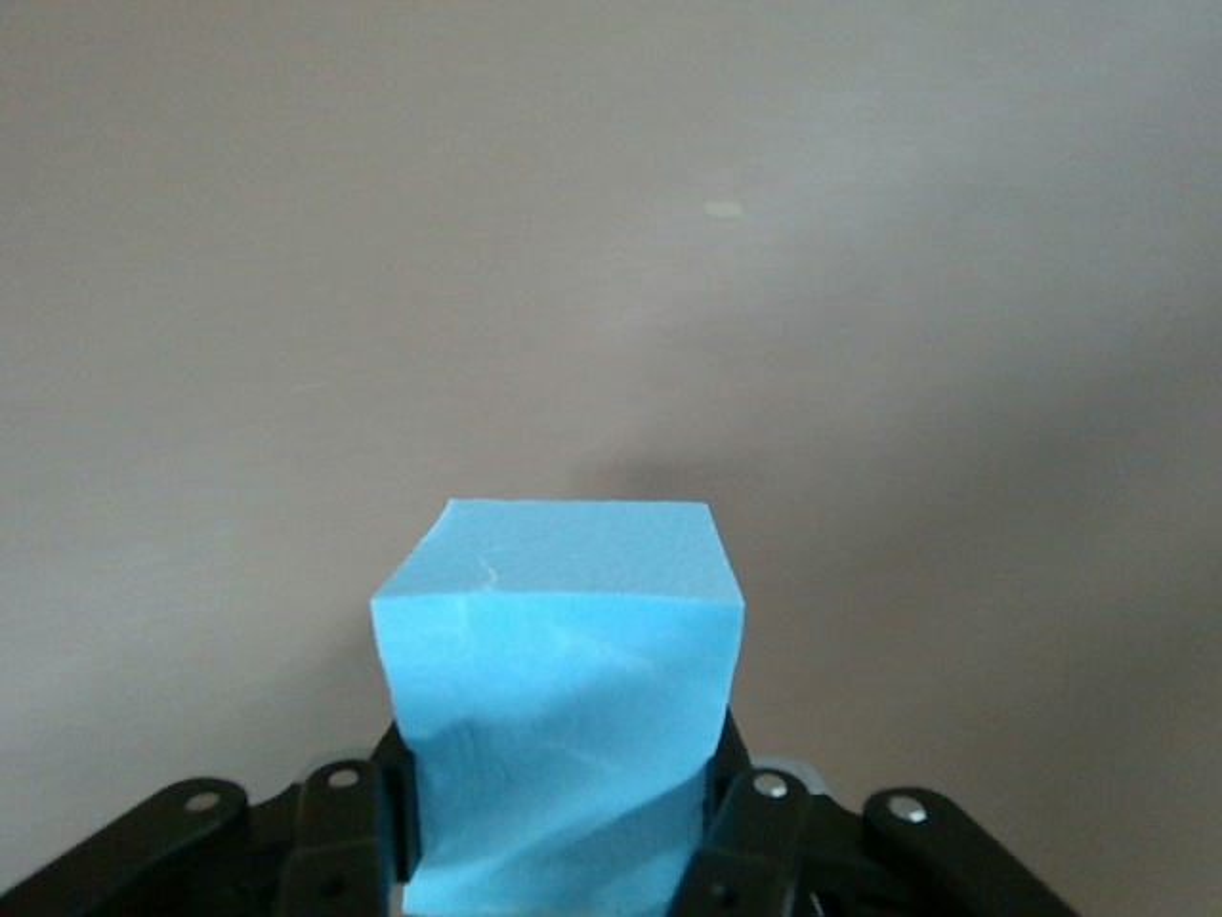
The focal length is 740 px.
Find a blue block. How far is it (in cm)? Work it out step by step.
Position in the image: (558, 639)
Opposite edges: (394, 708), (726, 708)
Size in pixels = 726 - 394 = 332 px
True size ~ 5.4 cm
Distance = focal length * true size / size in pixels = 740 * 5.4 / 332 = 12.0 cm
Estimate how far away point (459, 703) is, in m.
0.118
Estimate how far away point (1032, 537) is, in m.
0.263
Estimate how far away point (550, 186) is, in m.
0.239
